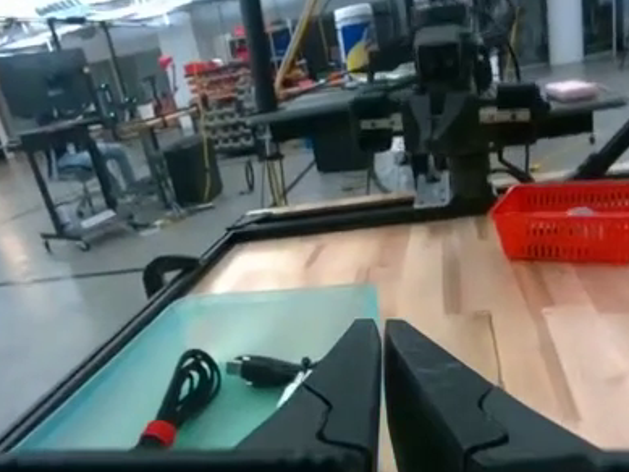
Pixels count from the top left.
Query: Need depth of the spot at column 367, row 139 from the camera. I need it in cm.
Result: approximately 57.4 centimeters
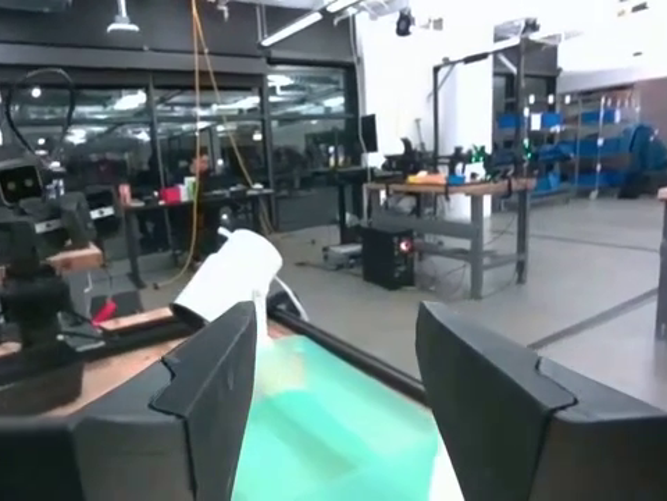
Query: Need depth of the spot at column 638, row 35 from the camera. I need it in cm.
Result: approximately 523.4 centimeters
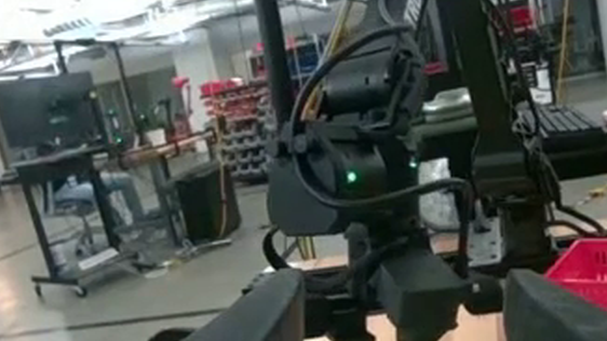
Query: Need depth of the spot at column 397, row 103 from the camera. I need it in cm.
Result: approximately 44.2 centimeters
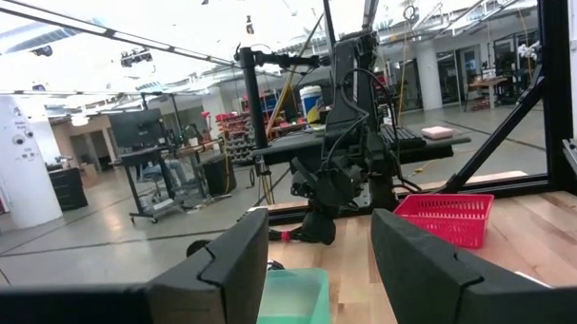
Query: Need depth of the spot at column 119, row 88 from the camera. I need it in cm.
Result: approximately 541.5 centimeters
